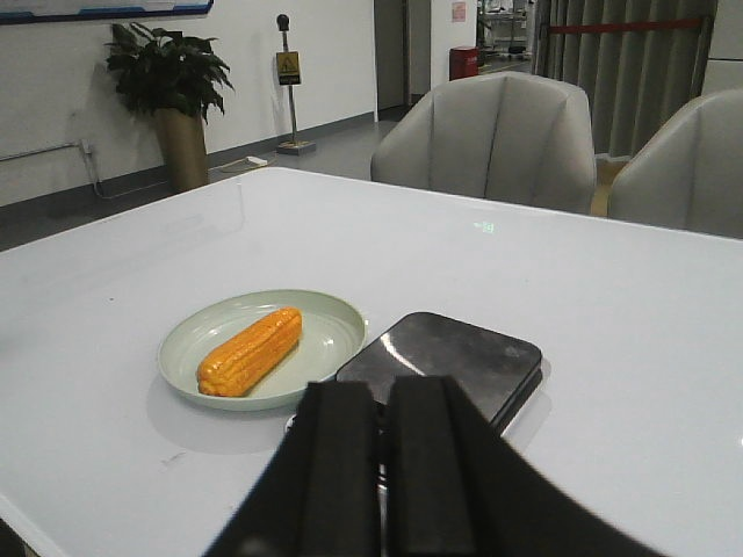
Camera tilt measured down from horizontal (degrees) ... 26
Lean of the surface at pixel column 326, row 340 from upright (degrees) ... 86
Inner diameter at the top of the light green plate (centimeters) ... 19.4
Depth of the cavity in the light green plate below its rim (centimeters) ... 2.3
